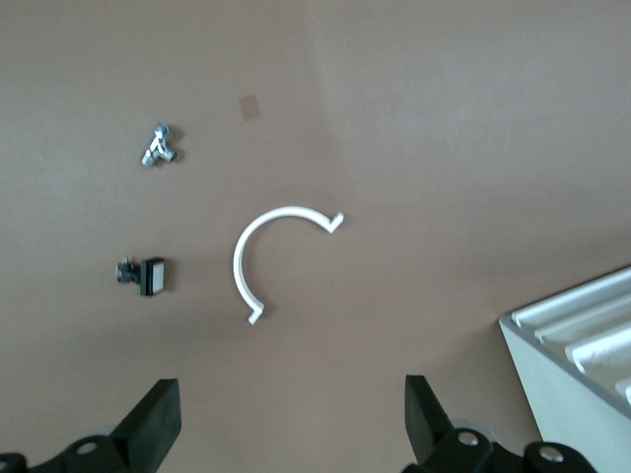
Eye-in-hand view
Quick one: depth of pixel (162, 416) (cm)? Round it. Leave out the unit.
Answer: 13
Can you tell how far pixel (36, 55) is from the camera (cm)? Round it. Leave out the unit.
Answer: 50
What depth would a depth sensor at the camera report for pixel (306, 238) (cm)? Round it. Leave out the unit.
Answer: 54
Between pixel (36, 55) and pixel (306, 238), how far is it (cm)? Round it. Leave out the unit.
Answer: 43
